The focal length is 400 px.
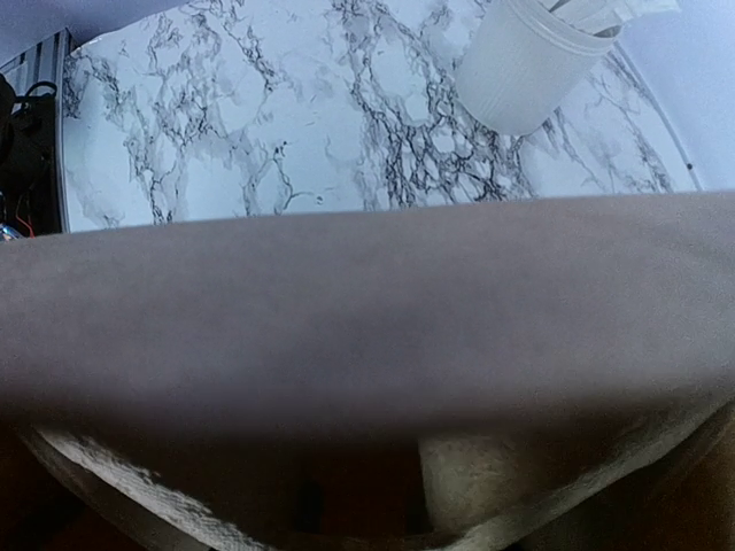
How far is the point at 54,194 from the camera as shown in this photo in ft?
1.01

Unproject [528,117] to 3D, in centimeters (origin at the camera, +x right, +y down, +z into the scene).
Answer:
(16.1, -14.6, 33.1)

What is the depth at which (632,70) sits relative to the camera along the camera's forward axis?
40.9 cm

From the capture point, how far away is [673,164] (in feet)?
1.25

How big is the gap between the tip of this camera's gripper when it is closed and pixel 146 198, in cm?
32.1

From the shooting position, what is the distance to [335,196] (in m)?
0.33

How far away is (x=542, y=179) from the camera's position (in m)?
0.35

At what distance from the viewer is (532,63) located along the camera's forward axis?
0.861 ft

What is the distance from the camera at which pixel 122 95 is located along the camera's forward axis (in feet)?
1.11

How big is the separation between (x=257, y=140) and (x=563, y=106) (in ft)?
1.08

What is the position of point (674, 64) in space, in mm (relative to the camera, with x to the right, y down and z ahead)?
(427, -280, 364)

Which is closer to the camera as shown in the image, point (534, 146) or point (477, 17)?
point (534, 146)

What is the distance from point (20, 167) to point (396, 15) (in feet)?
1.40

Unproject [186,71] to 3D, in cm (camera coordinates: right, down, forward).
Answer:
(-17.8, -20.8, 35.0)

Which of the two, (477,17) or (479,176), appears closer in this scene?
(479,176)

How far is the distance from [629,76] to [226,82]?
0.51 meters

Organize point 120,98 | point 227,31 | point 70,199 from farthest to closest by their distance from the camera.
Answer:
point 227,31, point 120,98, point 70,199

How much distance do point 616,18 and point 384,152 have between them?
0.23 m

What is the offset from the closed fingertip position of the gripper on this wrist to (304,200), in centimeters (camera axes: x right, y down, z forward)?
(-4.6, -11.3, 23.7)

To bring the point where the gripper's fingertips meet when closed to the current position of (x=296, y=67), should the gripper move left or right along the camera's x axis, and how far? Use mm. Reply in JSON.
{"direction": "left", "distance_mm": 63}

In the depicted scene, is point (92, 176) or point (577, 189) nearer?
point (92, 176)

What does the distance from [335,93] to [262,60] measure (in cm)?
8.9

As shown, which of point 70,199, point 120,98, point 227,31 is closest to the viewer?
point 70,199

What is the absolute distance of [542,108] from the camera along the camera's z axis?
31.7 centimetres

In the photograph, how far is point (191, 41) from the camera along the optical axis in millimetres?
358

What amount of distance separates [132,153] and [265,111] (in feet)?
0.45
